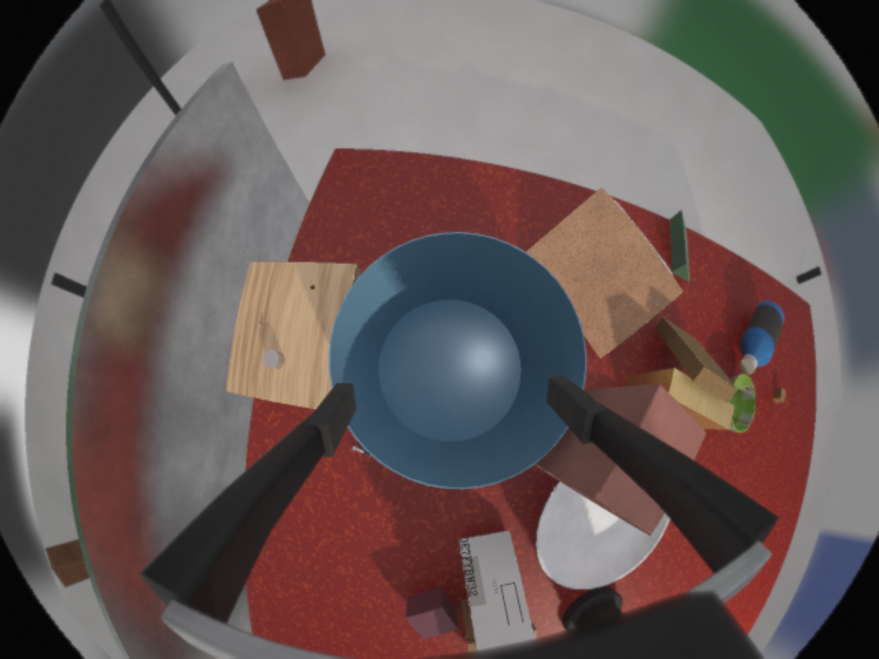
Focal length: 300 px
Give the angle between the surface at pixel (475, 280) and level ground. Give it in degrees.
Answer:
84
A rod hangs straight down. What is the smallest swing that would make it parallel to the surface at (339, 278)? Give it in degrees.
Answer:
90
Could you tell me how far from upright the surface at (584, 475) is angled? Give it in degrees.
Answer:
0
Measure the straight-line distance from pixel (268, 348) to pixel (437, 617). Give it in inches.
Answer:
13
